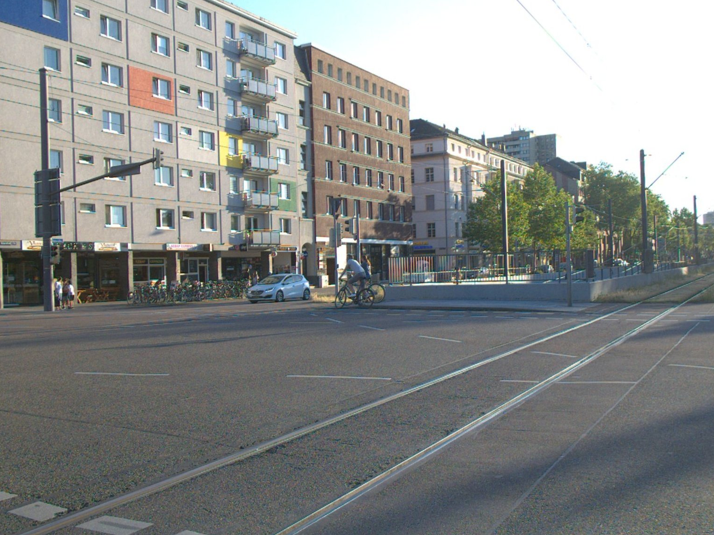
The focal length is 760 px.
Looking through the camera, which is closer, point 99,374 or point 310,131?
point 99,374

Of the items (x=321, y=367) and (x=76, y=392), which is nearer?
(x=76, y=392)

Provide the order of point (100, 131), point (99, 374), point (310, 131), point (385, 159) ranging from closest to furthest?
point (99, 374), point (100, 131), point (310, 131), point (385, 159)

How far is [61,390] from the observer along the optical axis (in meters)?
9.63

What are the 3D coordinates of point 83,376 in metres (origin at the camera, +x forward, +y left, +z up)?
(10.87, 3.94, -1.49)

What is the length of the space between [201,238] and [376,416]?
47.6m

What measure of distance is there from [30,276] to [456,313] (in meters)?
37.2

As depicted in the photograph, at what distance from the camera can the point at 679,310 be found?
855 inches

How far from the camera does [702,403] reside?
7857 mm

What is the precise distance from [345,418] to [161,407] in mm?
2080

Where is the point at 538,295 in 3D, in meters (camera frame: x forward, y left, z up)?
(28.22, -6.75, -1.00)

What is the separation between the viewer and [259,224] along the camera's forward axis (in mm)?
60992

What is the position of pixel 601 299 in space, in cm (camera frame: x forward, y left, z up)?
(2734, -880, -110)

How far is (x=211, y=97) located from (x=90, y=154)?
1279 centimetres

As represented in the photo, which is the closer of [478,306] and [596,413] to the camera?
[596,413]

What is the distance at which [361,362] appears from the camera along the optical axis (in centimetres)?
1179

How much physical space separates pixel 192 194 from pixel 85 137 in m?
9.68

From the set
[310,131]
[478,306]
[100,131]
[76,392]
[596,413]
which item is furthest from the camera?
[310,131]

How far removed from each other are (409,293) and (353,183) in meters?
43.7

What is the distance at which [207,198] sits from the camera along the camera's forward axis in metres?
54.5

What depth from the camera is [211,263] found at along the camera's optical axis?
184 ft

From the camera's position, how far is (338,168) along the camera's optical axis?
71269 millimetres

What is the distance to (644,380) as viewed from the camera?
938 cm
